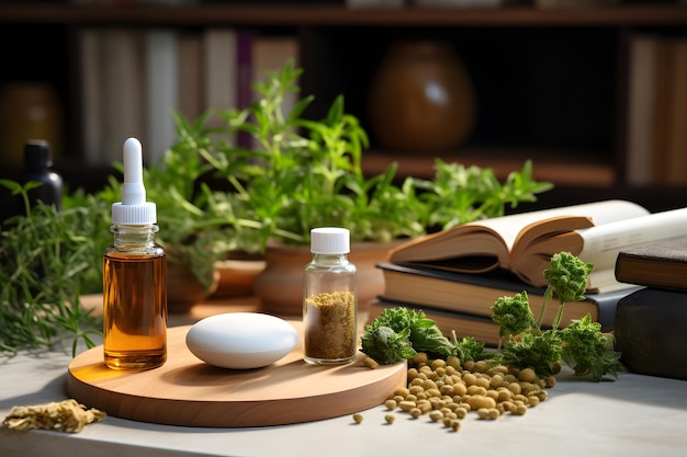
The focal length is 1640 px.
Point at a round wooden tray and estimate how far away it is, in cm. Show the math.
Location: (228, 388)
Opposite edges: (67, 388), (403, 385)
Span in the image = √((403 − 67)² + (388 − 385)²) = 336 px
Actual span ≈ 15.9 cm
Depth = focal length × actual span ÷ span in the image = 1640 × 15.9 ÷ 336 = 77.6 cm
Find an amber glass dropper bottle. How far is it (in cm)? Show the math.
Location: (134, 276)
Opposite edges: (134, 138), (134, 368)
Span in the image = 368 − 138 = 230 px
Actual span ≈ 11.4 cm
Depth = focal length × actual span ÷ span in the image = 1640 × 11.4 ÷ 230 = 81.3 cm
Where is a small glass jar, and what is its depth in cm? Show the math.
Location: (329, 299)
Opposite edges: (329, 227), (330, 363)
Span in the image = √((330 − 329)² + (363 − 227)²) = 136 px
Actual span ≈ 6.8 cm
Depth = focal length × actual span ÷ span in the image = 1640 × 6.8 ÷ 136 = 82.0 cm
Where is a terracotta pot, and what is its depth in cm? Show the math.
Location: (291, 276)
Opposite edges: (254, 286), (398, 242)
Span in the image = √((398 − 254)² + (286 − 242)²) = 151 px
Actual span ≈ 9.1 cm
Depth = focal length × actual span ÷ span in the image = 1640 × 9.1 ÷ 151 = 98.8 cm
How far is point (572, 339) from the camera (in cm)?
82.4
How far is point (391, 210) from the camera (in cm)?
99.7
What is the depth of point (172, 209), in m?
1.021
